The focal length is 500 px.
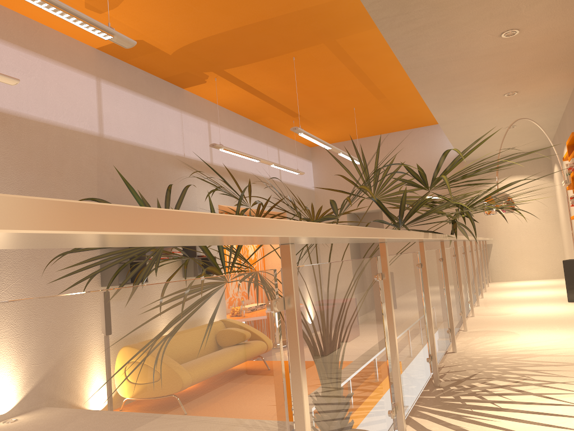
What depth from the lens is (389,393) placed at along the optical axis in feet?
6.71

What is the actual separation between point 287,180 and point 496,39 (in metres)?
6.55

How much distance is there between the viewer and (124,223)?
497 millimetres

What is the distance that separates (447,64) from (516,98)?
1.91 m

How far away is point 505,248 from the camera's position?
10.2 m

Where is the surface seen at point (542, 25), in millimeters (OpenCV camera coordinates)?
(2152, -1596, 4180)

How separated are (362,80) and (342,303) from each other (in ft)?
21.8

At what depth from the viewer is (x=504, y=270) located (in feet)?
33.6

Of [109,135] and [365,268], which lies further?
[109,135]

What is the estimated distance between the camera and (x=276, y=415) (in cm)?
113

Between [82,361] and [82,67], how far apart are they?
5.73 m

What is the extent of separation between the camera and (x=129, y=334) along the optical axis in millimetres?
738

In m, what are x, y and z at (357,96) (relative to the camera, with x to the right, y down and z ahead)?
(1.20, -2.04, 8.50)

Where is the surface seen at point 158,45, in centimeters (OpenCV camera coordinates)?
(-153, -203, 593)

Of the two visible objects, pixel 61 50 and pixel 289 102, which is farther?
pixel 289 102

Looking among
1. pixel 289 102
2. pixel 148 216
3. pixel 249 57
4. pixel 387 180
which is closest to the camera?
pixel 148 216

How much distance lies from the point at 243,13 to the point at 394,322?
4.27 meters

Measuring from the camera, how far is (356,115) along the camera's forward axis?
31.7ft

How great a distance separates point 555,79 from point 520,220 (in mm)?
5095

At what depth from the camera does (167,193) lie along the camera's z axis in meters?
2.66

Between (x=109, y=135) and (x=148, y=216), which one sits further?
(x=109, y=135)

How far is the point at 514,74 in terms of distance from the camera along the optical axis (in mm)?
5369

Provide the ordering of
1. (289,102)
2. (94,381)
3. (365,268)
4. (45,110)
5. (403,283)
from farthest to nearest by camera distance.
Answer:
(289,102) → (45,110) → (403,283) → (365,268) → (94,381)
